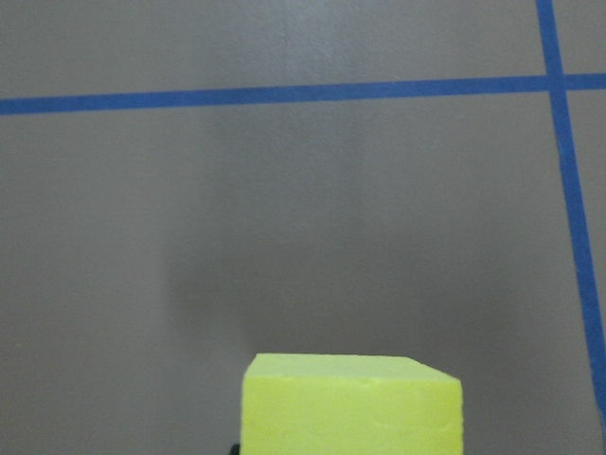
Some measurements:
I'm checking: the spot at (x=597, y=259) further than 50 cm from the camera? Answer yes or no.
Answer: no
Distance of the spot at (x=94, y=112) from the lens?
Answer: 24.3 cm
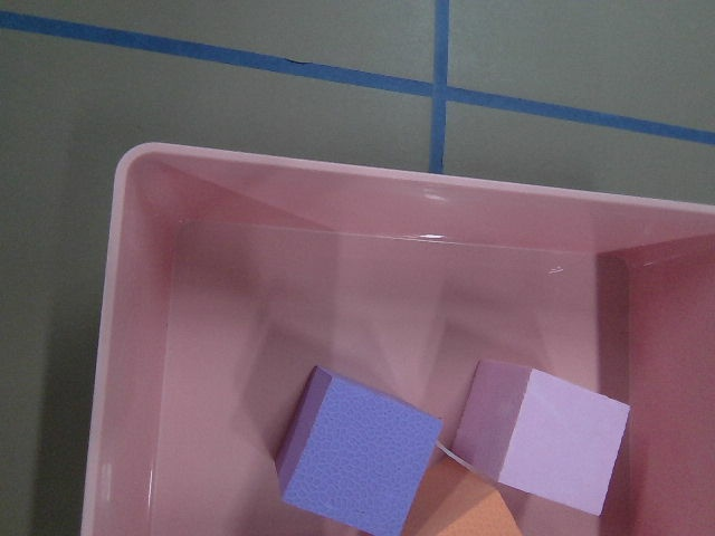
I'm checking: the spot at (x=603, y=246) further than 20 cm from the camera? Answer yes or no.
Answer: yes
Distance of the spot at (x=105, y=345) from the lens?
Answer: 20.1 cm
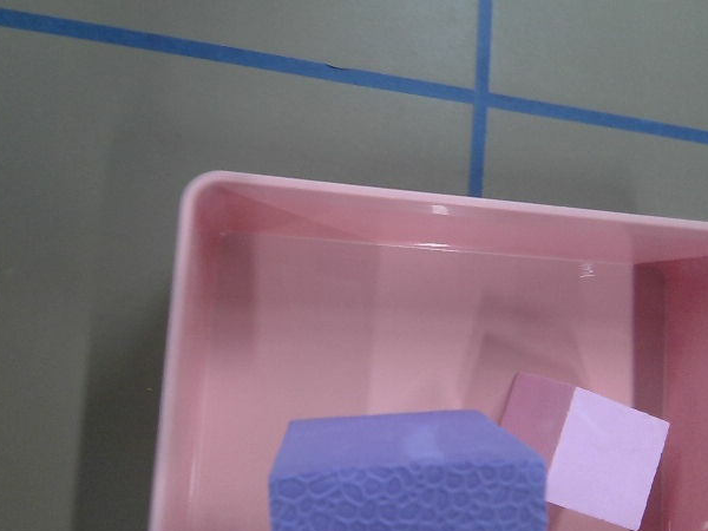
I'm checking: the spot at (x=70, y=523) further than 10 cm from the camera? Answer yes or no.
Answer: yes
Distance of the spot at (x=623, y=516) from the lens?
Answer: 29.6 cm
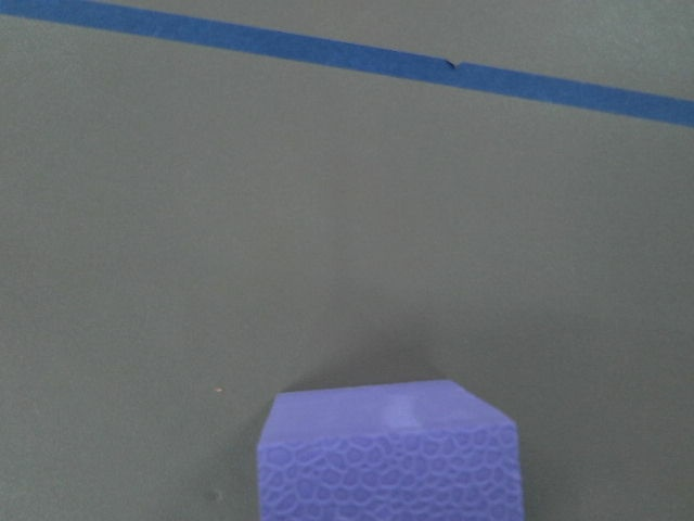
I'm checking: the spot at (x=586, y=139) further than 10 cm from the camera? Answer yes or no.
Answer: yes
Distance of the spot at (x=439, y=381) from the lens?
Answer: 17.6 cm
